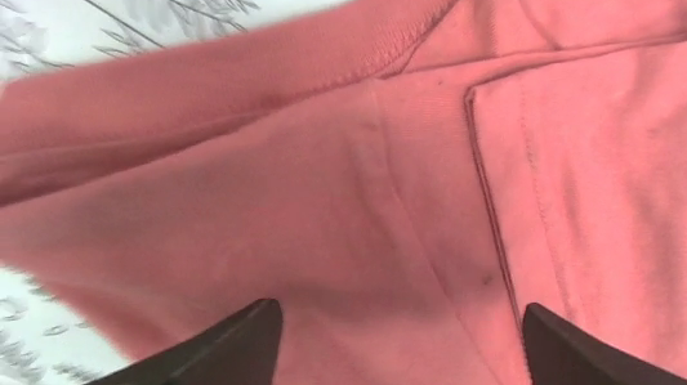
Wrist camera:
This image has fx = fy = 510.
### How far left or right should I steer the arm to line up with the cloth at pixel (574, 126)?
For the cloth at pixel (574, 126): 2.1 inches to the right.

